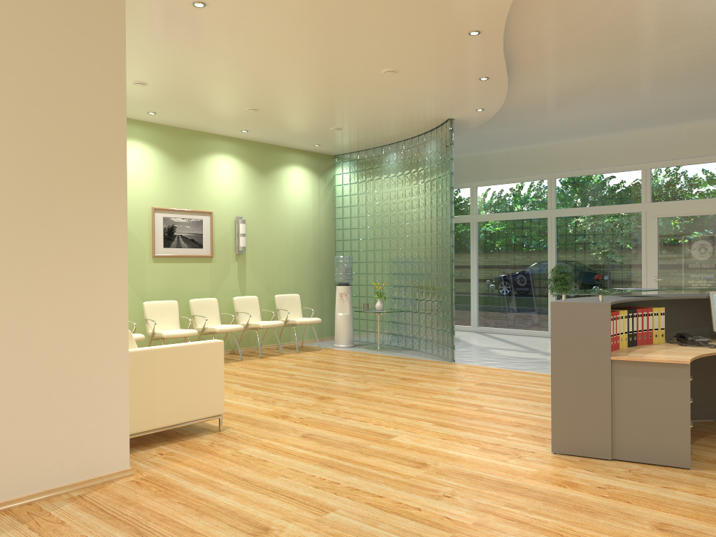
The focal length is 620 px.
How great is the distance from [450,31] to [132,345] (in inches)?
144

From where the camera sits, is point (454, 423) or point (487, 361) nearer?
point (454, 423)

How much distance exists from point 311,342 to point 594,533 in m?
7.99

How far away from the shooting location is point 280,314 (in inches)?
393

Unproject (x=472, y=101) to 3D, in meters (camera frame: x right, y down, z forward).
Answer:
(1.41, -2.05, 7.64)

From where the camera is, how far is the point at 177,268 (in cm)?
890

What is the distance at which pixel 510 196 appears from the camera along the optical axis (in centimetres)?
1190

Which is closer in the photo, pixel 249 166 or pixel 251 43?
pixel 251 43

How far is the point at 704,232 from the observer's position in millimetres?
9672

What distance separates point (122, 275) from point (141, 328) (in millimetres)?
4811

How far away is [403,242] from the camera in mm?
9995

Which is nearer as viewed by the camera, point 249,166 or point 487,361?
point 487,361

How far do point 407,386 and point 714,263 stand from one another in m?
5.82

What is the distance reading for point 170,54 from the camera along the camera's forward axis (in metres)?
5.87

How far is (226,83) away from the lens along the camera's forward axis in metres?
6.80

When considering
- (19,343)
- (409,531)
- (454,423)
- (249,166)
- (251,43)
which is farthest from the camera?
(249,166)

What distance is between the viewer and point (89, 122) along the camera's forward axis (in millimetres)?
3810

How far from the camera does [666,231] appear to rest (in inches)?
396

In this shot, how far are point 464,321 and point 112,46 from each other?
976cm

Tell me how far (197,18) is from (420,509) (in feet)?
13.3

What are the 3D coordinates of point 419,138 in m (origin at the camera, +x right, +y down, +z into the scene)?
(0.96, -2.00, 9.57)

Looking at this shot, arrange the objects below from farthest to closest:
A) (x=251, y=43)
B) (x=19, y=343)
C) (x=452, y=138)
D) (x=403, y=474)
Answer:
(x=452, y=138)
(x=251, y=43)
(x=403, y=474)
(x=19, y=343)

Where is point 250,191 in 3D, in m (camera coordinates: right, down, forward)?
(-1.71, -1.22, 9.88)
